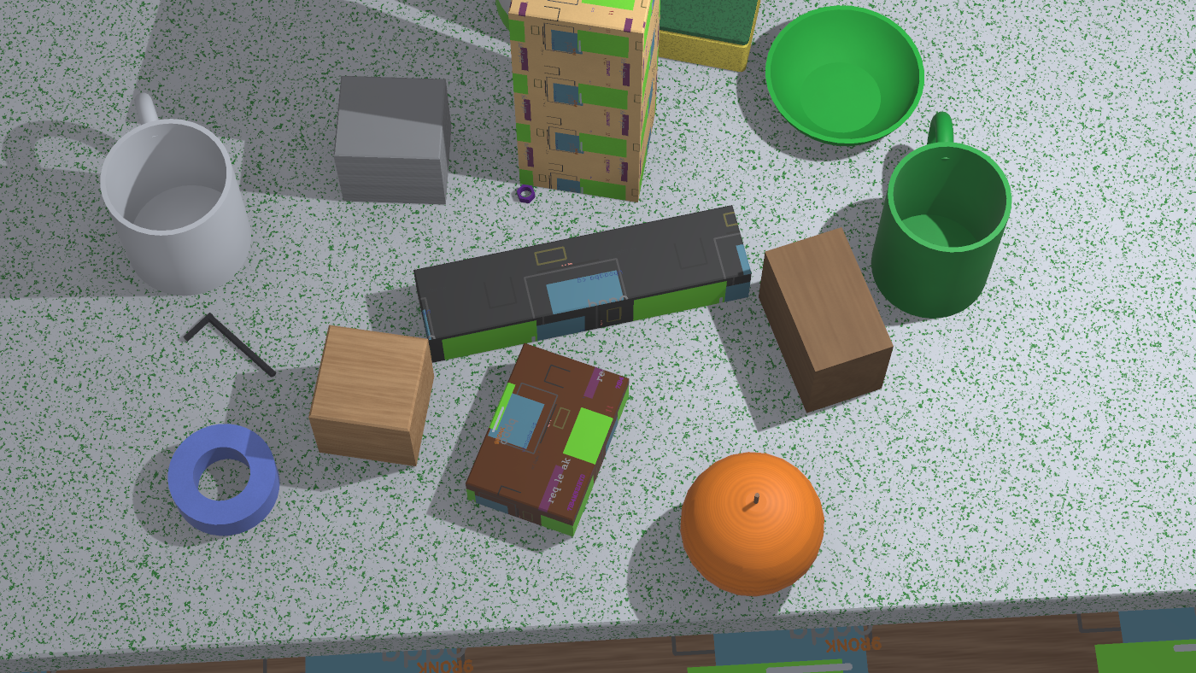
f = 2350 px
distance camera the nut at pixel (524, 189) Answer: Looks like 140 cm.
Quick one: depth of the mug at pixel (941, 213)? Answer: Around 139 cm.
i need the depth for the block at pixel (372, 395) Answer: 129 cm or so.
Camera distance of the spot at pixel (852, 109)? Answer: Looks like 142 cm.
Quick one: depth of the box at pixel (393, 139)? Answer: Estimated at 135 cm.
At what distance from the camera does the spot at pixel (1151, 644) appear? Answer: 197 cm.
what depth is the spot at pixel (810, 238) at Answer: Maybe 132 cm.
